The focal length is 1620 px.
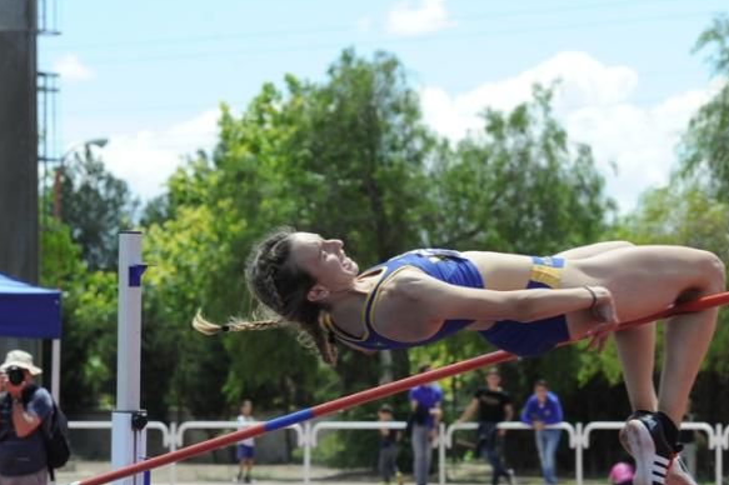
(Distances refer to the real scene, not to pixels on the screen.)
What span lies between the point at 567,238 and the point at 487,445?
10873 mm

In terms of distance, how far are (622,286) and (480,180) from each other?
25109 millimetres

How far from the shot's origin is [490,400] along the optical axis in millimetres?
19421

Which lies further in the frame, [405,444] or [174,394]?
[174,394]

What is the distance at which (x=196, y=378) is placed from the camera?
43.3m

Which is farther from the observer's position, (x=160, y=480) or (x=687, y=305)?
(x=160, y=480)

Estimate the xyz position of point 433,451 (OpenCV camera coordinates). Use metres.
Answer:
(1.15, 3.50, 27.06)

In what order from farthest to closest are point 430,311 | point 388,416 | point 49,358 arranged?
1. point 49,358
2. point 388,416
3. point 430,311

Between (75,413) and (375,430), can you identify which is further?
(75,413)

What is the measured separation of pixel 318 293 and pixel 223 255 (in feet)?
82.0

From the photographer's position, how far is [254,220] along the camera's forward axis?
99.1ft

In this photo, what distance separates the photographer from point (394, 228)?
2975cm

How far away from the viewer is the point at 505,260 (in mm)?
5122

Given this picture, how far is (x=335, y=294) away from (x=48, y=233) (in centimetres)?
3454

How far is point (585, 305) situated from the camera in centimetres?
485

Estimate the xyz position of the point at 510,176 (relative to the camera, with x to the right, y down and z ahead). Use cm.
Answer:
(270, -121, 2995)

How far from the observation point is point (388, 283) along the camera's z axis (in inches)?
194

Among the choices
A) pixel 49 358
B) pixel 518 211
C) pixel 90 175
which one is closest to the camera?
pixel 518 211

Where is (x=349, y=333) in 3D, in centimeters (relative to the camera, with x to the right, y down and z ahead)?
(-5, 28, 504)

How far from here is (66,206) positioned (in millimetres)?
73926

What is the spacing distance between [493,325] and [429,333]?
0.83 ft

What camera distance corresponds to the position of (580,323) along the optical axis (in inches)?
195

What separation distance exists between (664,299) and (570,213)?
2488 centimetres
